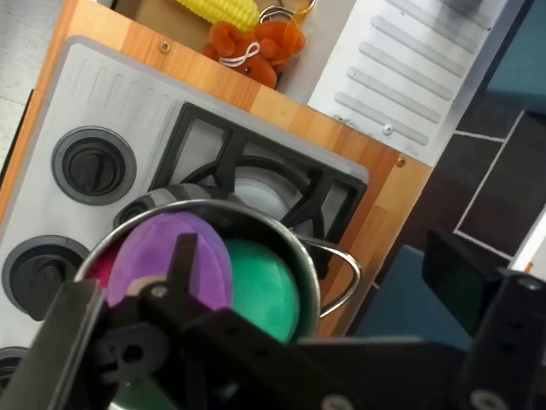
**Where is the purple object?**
The purple object is in the metal pot on the stove.

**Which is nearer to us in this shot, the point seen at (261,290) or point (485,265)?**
point (485,265)

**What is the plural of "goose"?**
Geese

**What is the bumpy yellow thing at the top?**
A corn cob, probably a toy

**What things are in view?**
There is a toy-like stove with knobs, a metal pot holding colorful objects, a yellow corn cob, an orange plush item and parts of a black gripper.

